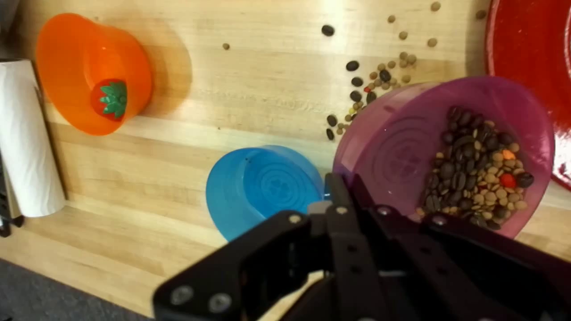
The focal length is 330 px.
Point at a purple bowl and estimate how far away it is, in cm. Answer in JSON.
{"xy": [402, 151], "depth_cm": 19.9}
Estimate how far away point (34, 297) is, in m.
2.882
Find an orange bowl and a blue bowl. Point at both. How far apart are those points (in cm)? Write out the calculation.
Orange bowl: pixel (120, 58), depth ≈ 30.3 cm
Blue bowl: pixel (272, 183), depth ≈ 33.8 cm
Gap across the image ≈ 18.2 cm
Depth gap = 33.8 − 30.3 = 3.5 cm
Straight-line distance = √(gap across the image² + depth gap²) = √(18.2² + 3.5²) = 18.5 cm
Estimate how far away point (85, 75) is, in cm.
37.0
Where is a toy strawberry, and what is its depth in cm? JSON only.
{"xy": [111, 99], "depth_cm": 32.5}
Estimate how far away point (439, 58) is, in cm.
24.7
